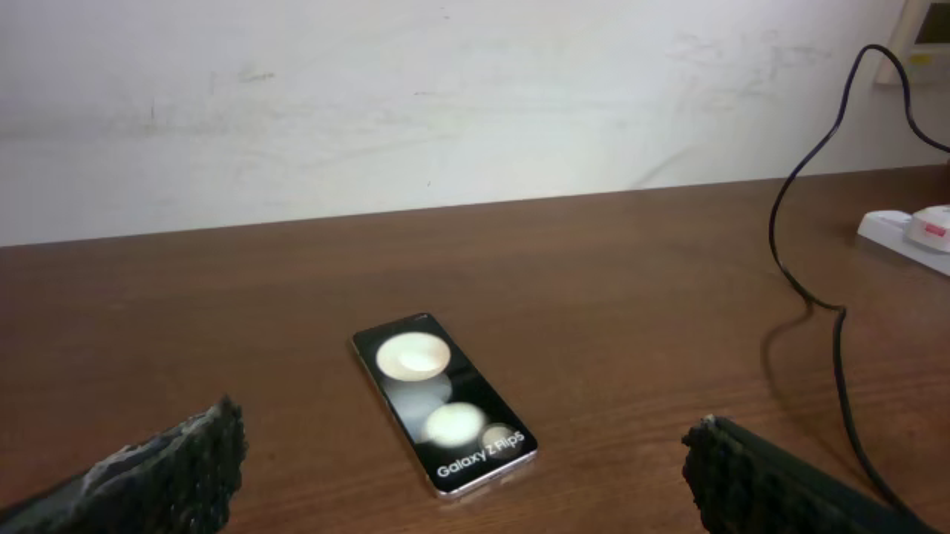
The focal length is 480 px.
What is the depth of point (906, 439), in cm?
31.1
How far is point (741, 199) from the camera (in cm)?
68.1
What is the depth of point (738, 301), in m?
0.449
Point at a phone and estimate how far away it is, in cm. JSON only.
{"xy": [472, 442], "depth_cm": 30.1}
